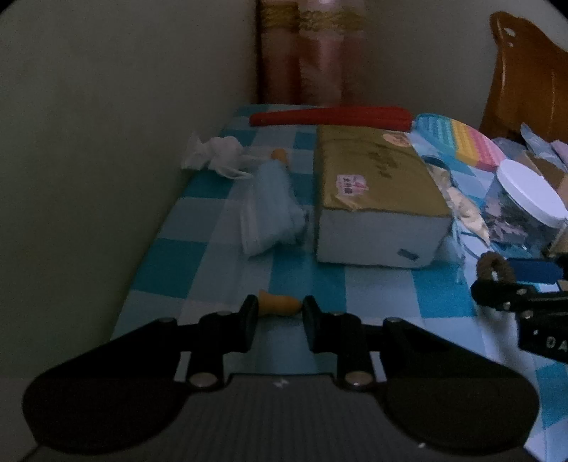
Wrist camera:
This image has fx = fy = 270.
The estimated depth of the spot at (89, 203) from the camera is 5 inches.
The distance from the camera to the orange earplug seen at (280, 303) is 6 inches.
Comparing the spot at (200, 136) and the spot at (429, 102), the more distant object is the spot at (429, 102).
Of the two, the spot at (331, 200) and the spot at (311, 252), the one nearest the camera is the spot at (331, 200).
